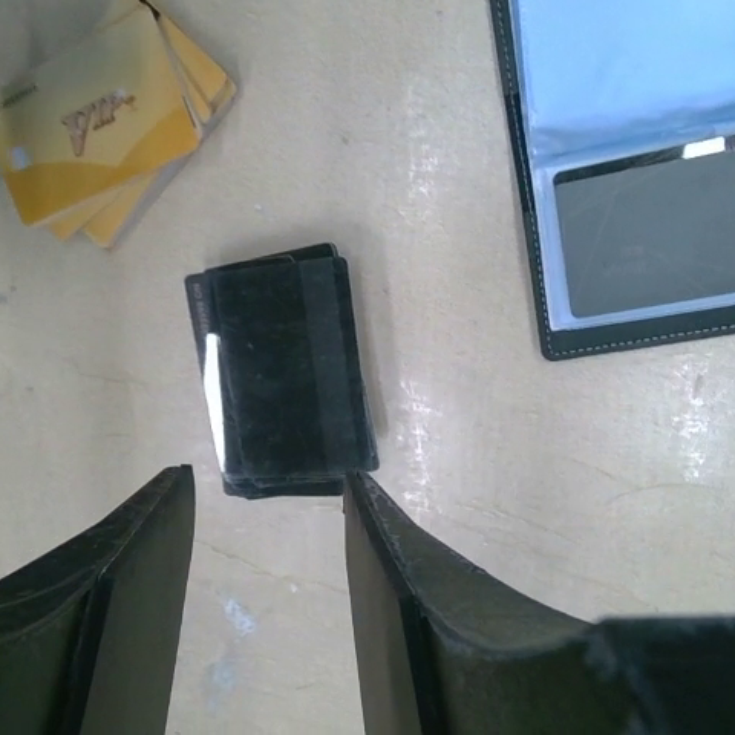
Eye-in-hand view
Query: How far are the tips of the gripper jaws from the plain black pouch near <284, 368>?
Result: 5 in in a straight line.
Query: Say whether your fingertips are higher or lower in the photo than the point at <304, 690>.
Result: The fingertips are higher in the photo.
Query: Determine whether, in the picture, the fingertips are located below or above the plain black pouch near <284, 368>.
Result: In the picture, the fingertips are below the plain black pouch near <284, 368>.
